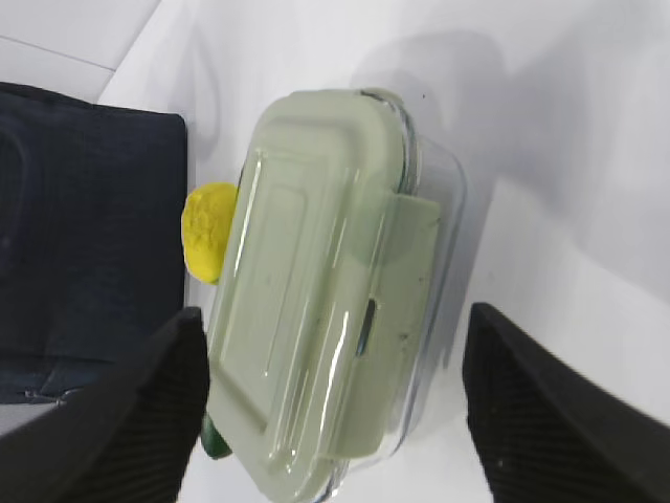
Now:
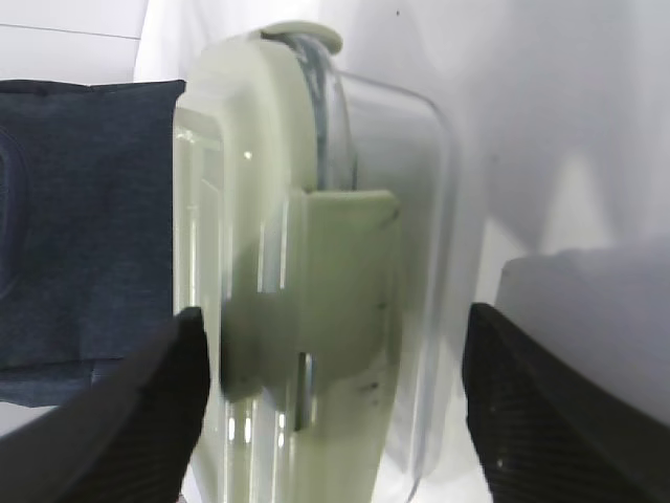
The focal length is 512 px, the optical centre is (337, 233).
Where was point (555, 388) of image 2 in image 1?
on the gripper
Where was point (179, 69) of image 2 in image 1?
[169, 104]
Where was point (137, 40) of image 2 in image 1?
[112, 71]
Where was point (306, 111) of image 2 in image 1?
[400, 144]
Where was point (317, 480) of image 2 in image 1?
[363, 398]
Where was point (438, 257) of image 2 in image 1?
[440, 266]
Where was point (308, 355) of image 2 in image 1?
[376, 303]
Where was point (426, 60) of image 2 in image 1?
[446, 130]
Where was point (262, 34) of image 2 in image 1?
[361, 92]
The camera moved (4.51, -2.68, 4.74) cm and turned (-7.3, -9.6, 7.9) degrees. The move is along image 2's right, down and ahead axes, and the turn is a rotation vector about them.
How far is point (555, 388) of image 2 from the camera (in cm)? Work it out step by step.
In image 1: it moves with the camera, so can't triangulate
Depth by eye ≈ 8.3 cm
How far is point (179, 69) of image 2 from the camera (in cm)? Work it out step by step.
In image 1: (169, 104)
Lens distortion: small
Corrected for the turn = (169, 104) rotated by (7.3, 9.6, -7.9) degrees = (235, 58)
Disparity in x = 235 - 179 = 56 px
Pixels from centre = 235 - 337 = -102 px
Depth = (focal length × move right - pixels from centre × move ahead) / disparity = (512 × 4.51 - (-102) × 4.74) / 56 = (2309.12 - (-483.48)) / 56 = 2792.6 / 56 = 49.9 cm
